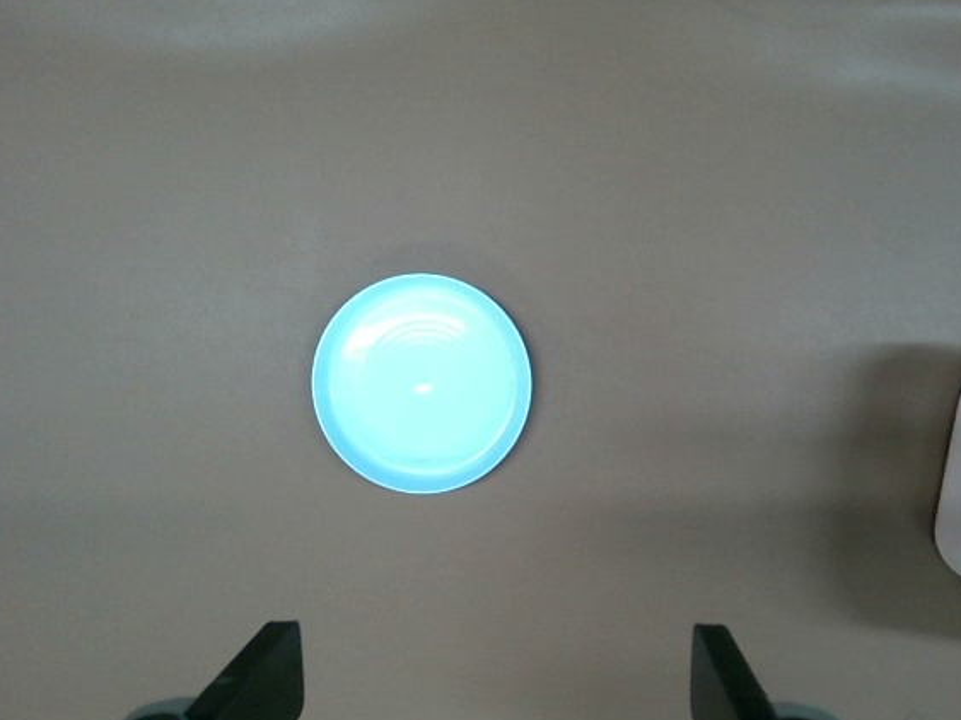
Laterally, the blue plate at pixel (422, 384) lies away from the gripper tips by 9.0cm to the left.
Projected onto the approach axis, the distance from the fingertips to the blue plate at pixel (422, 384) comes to 41.1cm.
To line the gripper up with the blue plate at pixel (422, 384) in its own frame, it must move 5.0cm up.
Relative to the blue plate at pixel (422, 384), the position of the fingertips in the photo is lower.
